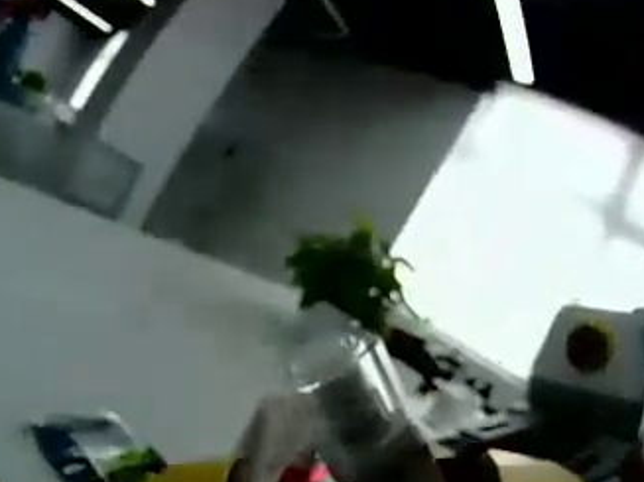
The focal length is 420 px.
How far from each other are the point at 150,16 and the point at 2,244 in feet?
8.32

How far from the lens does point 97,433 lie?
0.32 metres

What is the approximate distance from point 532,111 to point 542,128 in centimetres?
14.6

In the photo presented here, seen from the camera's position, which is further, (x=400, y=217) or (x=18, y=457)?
(x=400, y=217)

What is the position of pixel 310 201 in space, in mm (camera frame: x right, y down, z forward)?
(-81, -270, 2869)

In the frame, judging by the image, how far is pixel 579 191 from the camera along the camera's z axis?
213.9cm

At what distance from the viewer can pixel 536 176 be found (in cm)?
227.8

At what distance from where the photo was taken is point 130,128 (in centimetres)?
247.2

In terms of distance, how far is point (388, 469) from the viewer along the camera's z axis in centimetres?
11.0

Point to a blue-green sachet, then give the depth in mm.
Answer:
[83,447], 290 mm

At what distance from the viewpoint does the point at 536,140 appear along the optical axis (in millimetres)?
2334

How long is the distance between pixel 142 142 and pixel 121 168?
84.6 cm

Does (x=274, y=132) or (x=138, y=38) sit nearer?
(x=138, y=38)

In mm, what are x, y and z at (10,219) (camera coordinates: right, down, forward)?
(-611, -59, 653)

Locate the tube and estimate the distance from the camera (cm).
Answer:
(369, 423), 11.2 cm

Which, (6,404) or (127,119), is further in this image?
(127,119)

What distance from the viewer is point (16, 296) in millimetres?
446

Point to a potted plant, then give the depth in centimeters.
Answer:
(349, 276), 109.3 centimeters

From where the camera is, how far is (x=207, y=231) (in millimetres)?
3171

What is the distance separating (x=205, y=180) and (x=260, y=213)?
2.184 ft
